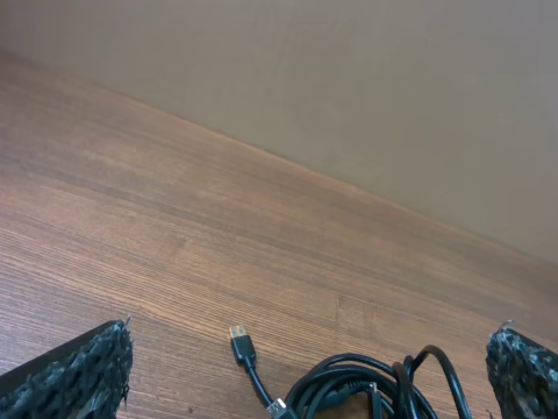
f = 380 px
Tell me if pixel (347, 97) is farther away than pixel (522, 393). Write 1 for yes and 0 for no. 1
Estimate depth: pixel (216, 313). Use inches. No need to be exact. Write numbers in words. twelve inches
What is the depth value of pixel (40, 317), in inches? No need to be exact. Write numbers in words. ten inches
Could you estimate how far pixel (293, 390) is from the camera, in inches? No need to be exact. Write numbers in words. ten inches
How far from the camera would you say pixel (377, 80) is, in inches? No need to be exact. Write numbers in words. twenty-two inches
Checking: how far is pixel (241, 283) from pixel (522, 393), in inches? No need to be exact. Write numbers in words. eleven inches
